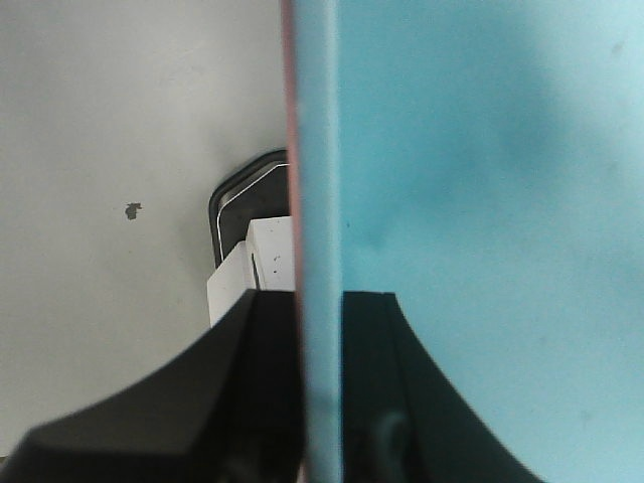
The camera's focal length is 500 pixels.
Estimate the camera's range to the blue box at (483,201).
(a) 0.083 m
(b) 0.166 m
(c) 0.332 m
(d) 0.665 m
(b)
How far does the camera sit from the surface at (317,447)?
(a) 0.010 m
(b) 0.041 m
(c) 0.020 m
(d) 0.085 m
(d)
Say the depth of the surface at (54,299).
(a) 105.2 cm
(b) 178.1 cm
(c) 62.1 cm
(a)
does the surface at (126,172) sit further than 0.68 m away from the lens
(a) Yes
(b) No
(a)
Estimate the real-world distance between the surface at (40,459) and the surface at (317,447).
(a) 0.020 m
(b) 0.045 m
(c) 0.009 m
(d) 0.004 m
(b)
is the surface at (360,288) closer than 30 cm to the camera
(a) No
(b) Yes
(b)
